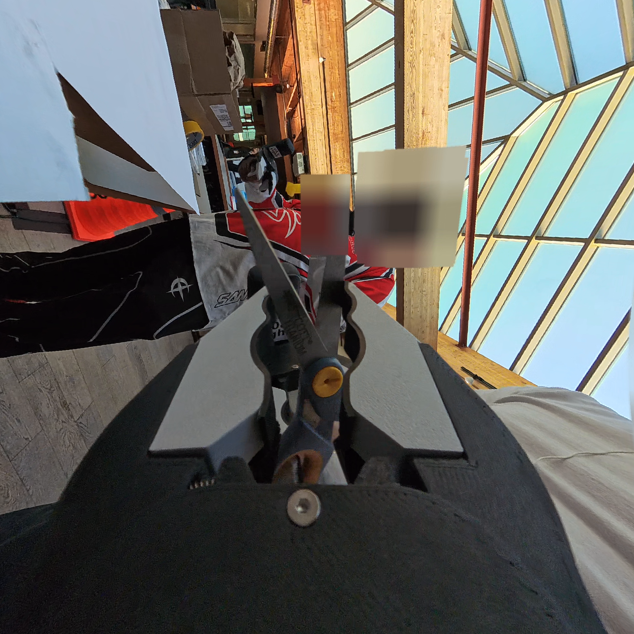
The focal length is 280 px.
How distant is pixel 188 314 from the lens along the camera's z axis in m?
0.807

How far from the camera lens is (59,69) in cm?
9.7

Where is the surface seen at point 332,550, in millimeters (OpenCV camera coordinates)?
(2, 37, 46)

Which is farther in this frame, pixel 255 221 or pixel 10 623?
pixel 255 221

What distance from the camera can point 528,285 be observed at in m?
4.238

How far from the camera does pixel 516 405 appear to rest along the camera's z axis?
1.079 feet

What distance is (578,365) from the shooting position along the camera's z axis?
11.069 ft

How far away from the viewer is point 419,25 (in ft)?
9.727

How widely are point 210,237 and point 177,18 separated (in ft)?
1.509

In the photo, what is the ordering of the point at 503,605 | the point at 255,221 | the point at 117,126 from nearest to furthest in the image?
the point at 503,605 → the point at 255,221 → the point at 117,126

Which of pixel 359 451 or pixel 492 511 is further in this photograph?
pixel 359 451

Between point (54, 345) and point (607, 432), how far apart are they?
115.2 centimetres

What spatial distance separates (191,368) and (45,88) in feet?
0.332

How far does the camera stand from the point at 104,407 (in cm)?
152.7

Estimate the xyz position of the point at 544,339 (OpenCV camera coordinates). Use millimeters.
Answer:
(3003, 289, 3795)

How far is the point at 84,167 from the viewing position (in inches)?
11.55

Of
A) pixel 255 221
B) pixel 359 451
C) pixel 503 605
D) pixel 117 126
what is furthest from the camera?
pixel 117 126

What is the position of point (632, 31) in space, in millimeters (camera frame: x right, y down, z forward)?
(3962, -3618, 3560)

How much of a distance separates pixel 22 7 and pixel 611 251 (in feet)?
16.332

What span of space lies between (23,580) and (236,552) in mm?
363

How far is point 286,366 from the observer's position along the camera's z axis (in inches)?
9.55

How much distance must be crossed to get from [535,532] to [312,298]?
0.442 ft

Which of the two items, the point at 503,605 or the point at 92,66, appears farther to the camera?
the point at 92,66
